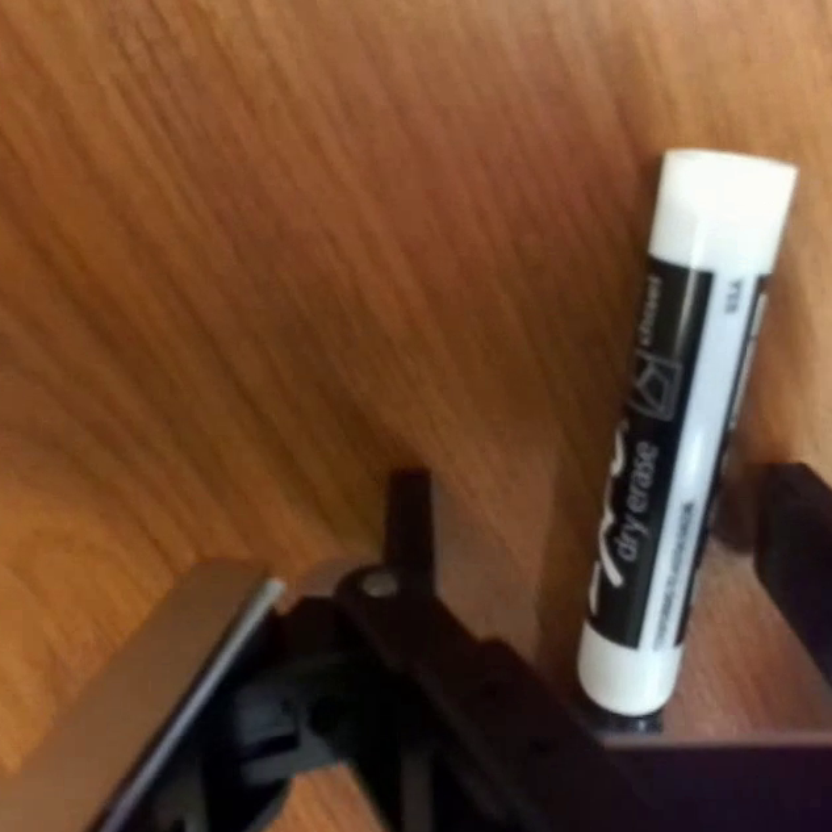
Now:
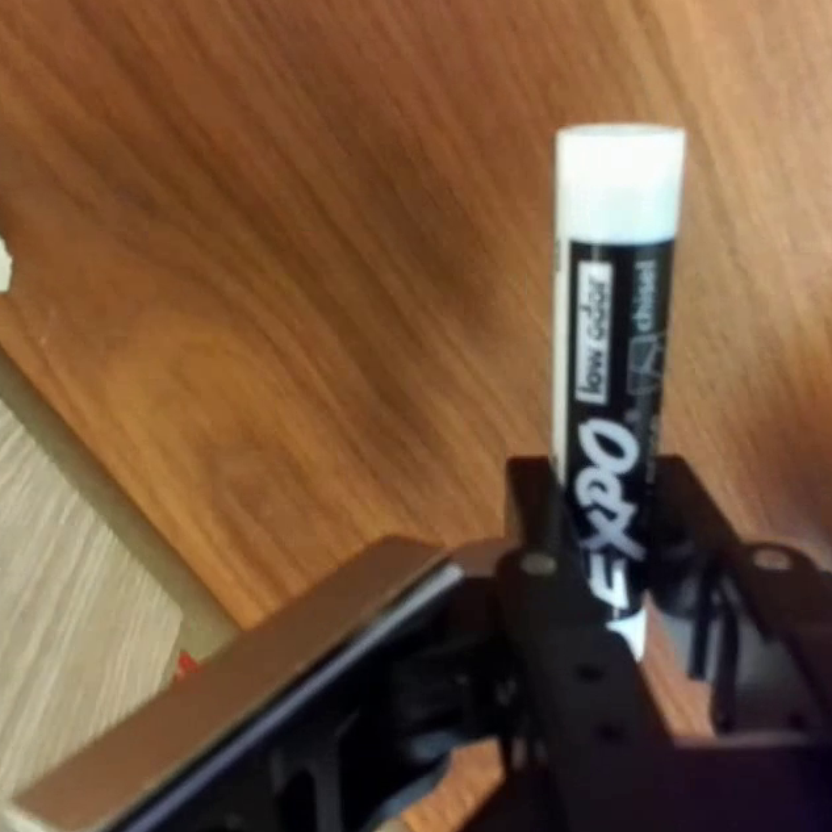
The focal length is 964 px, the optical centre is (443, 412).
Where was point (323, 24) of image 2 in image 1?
[245, 137]
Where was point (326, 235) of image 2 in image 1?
[230, 401]
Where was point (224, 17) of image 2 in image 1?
[117, 120]
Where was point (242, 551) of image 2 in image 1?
hidden
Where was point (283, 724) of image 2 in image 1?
on the gripper
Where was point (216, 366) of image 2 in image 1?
[71, 562]
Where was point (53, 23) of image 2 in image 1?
out of view
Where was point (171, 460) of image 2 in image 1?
[1, 685]
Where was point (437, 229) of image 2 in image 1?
[373, 401]
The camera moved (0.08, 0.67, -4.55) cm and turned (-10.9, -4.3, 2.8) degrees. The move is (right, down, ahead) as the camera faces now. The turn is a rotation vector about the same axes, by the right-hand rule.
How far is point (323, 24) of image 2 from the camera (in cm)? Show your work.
Same point in image 1: (245, 137)
Lens distortion: small
Without the rotation = (245, 137) rotated by (10.9, 4.3, -2.8) degrees = (289, -61)
Parallax in y = -61 - 24 = -85 px
Pixels from centre = -61 - 412 = -473 px
Depth = (focal length * move down - pixels from centre * move ahead) / parallax = (964 * 0.67 - (-473) * (-4.55)) / (-85) = (645.88 - 2152.15) / (-85) = -1506.27 / (-85) = 17.7 cm
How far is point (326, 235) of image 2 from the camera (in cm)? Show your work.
Same point in image 1: (230, 401)
Lens distortion: small
Without the rotation = (230, 401) rotated by (10.9, 4.3, -2.8) degrees = (297, 225)
Parallax in x = 297 - 326 = -29 px
Pixels from centre = 297 - 443 = -146 px
Depth = (focal length * move right - pixels from centre * move ahead) / parallax = (964 * 0.08 - (-146) * (-4.55)) / (-29) = (77.12 - 664.3) / (-29) = -587.18 / (-29) = 20.2 cm
